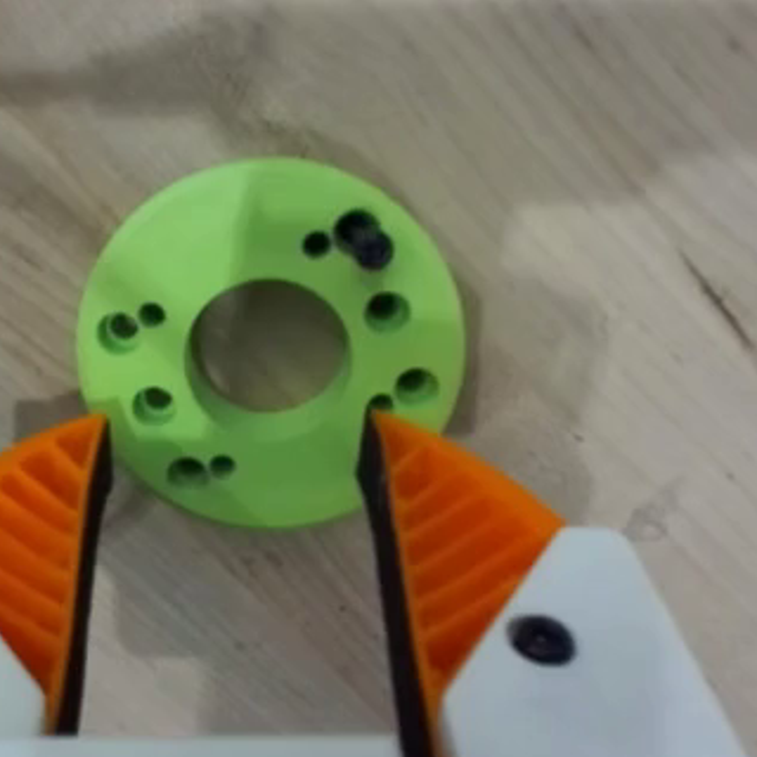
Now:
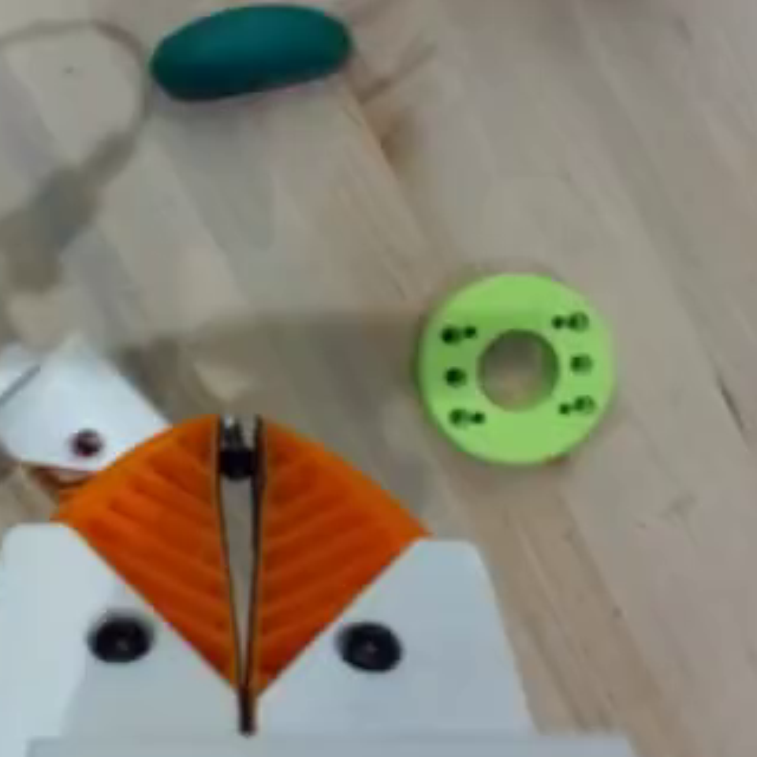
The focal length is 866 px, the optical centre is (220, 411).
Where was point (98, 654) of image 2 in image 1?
on the gripper
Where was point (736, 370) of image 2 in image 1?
[723, 238]
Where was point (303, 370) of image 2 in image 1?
out of view
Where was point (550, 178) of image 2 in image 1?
out of view
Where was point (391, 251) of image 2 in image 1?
out of view
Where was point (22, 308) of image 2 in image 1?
out of view
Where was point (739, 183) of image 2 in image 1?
out of view
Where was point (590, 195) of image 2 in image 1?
out of view
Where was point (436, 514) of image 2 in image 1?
[219, 615]
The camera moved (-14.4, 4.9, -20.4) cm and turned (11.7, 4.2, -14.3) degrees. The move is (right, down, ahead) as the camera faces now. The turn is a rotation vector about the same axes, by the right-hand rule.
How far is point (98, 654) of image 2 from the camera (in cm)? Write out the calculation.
In image 1: it moves with the camera, so can't triangulate
Depth ≈ 13.8 cm
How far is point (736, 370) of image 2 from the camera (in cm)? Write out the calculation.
In image 1: (723, 238)
Lens distortion: small
Corrected for the turn = (723, 238) rotated by (-11.7, -4.2, 14.3) degrees = (644, 534)
Parallax in y = 534 - 370 = 164 px
Pixels from centre = 534 - 411 = 123 px
Depth = (focal length × move down - pixels from centre × move ahead) / parallax = (866 × 4.9 - 123 × (-20.4)) / 164 = (4243.4 - (-2509.2)) / 164 = 6752.6 / 164 = 41.2 cm
